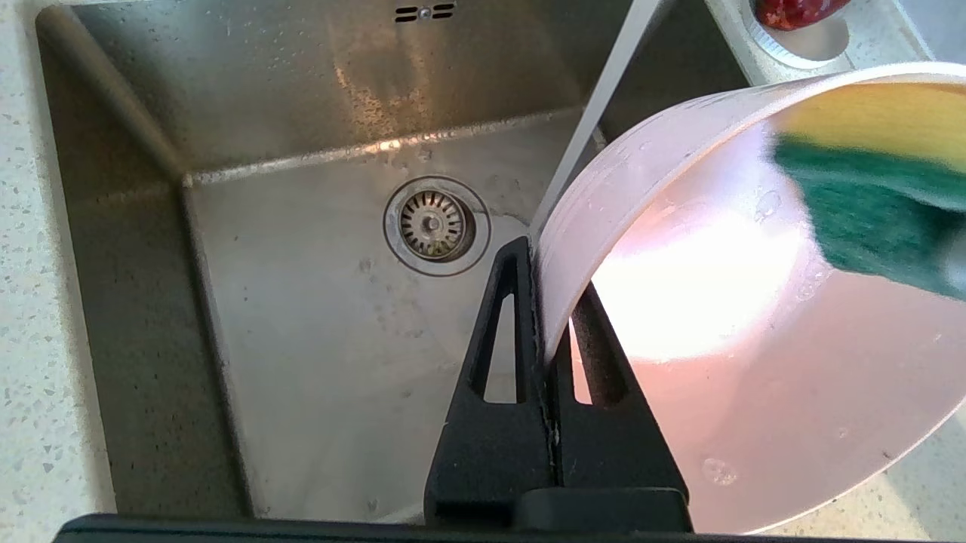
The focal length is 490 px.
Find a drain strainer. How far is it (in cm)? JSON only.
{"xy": [438, 219], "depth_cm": 53.7}
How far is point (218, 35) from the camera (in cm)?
35.2
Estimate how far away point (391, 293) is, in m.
0.502
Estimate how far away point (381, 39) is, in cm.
40.5
